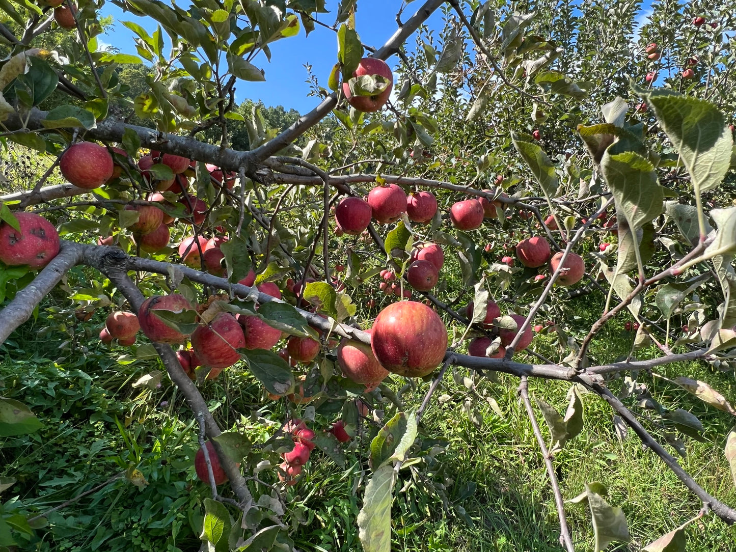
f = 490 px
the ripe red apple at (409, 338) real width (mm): 76
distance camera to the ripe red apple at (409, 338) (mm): 478
